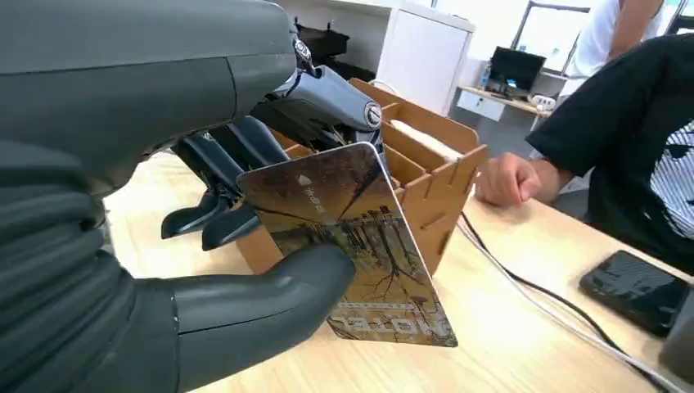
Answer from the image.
Question: Has the spot at pixel (x=618, y=130) got more than 100 centimeters of space between it and the camera? Answer yes or no.
Answer: No

Question: Estimate the distance that separates the spot at pixel (x=618, y=130) and the spot at pixel (x=610, y=148).
Answer: 3.6 centimeters

Question: Let me know the depth of the spot at pixel (x=589, y=120).
Answer: 62.8 centimeters

Question: Camera distance of the spot at pixel (x=637, y=81)?
Answer: 58.2 centimeters

Question: What is the direct line distance between the spot at pixel (x=610, y=140) and the spot at pixel (x=589, y=120)?
Answer: 4.9 centimeters

Question: Okay, the spot at pixel (x=610, y=140) versus the spot at pixel (x=447, y=207): which one's closer to the camera?
Answer: The spot at pixel (x=447, y=207)

Question: What depth would a depth sensor at the camera report for the spot at pixel (x=610, y=148)?
Answer: 63.6 centimeters

Question: Could you estimate how far the spot at pixel (x=665, y=326) is from the camera?
Answer: 34.2 centimeters

